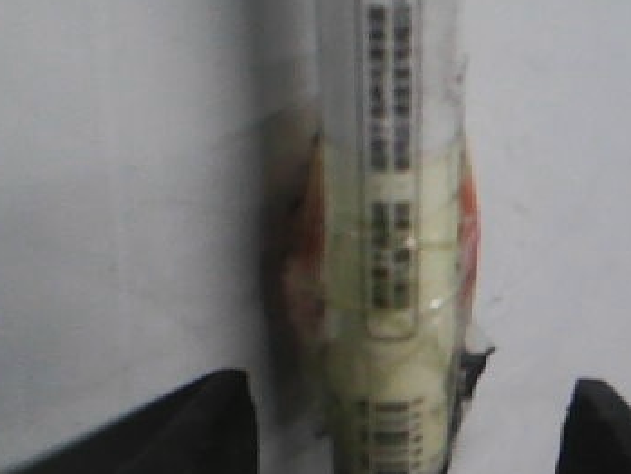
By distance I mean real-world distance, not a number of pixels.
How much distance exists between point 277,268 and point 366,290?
0.123 ft

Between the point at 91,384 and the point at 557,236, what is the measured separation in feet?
0.278

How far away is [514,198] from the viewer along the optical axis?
0.500 feet

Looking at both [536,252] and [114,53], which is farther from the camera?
[536,252]

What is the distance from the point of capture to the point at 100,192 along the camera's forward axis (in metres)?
0.117

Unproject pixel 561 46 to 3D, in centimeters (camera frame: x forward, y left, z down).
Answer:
(14.3, -4.1, -3.2)

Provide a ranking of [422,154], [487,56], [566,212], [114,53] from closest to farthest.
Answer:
1. [422,154]
2. [114,53]
3. [487,56]
4. [566,212]

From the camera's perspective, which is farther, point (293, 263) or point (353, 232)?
point (293, 263)

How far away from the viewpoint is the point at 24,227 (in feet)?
0.379

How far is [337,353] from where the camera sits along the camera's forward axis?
0.101m

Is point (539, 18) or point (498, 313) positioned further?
point (498, 313)

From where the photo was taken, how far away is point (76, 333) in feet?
0.405

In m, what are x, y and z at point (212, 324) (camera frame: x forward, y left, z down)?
(0.131, 0.015, 0.013)

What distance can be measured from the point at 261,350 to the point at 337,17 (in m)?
0.065

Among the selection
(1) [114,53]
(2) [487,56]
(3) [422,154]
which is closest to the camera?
(3) [422,154]

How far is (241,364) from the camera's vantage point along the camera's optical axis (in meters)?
0.136

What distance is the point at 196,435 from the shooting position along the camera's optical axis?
0.095 m

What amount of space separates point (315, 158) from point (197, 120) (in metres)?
0.018

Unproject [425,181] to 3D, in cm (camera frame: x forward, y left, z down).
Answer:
(9.1, -1.1, -0.6)

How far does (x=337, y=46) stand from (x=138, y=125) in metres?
0.038

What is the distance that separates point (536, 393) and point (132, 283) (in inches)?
3.57

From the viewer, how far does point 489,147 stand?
14.5 centimetres

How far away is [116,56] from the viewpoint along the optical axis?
0.364ft
